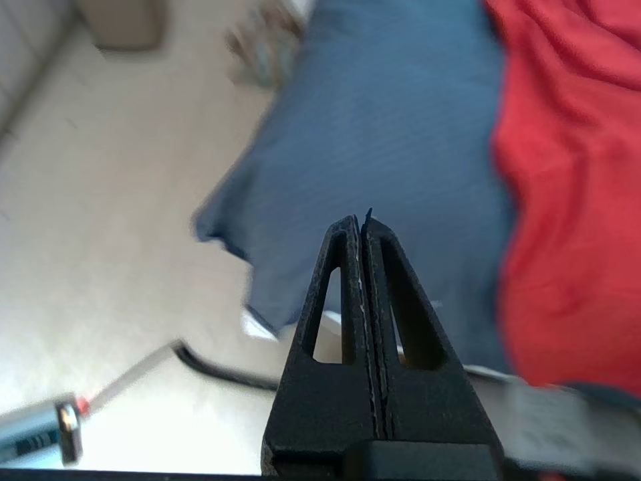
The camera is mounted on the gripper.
distance camera to the point at (69, 77): 1.18 m
camera range to the blue-grey sheet seen at (386, 134): 0.33 m
depth difference (the point at (151, 172) farther than the point at (164, 409)): 0.23 m
distance the point at (164, 409) to the garment seen at (613, 201): 0.85 m
nearer item, the garment seen at (613, 201) vs the point at (581, 443): The garment seen at (613, 201)
more distant of the point at (64, 160) / the point at (595, 423): The point at (64, 160)
estimated depth of the point at (15, 172): 1.06 m
